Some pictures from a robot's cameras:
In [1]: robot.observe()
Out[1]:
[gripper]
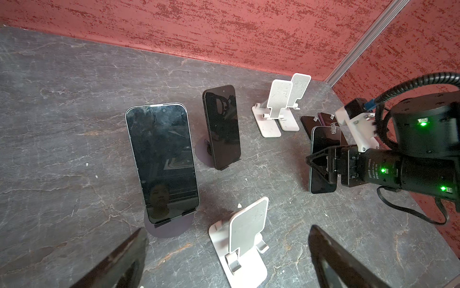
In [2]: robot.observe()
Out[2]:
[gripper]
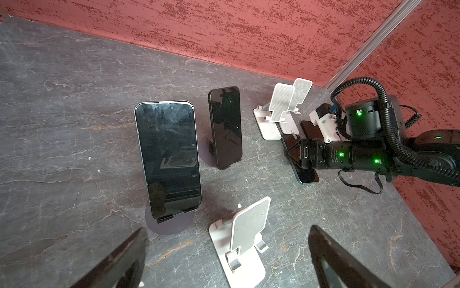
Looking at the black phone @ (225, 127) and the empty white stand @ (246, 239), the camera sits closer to the empty white stand.
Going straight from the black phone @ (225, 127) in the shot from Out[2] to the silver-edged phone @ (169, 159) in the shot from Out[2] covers 13.1 centimeters.
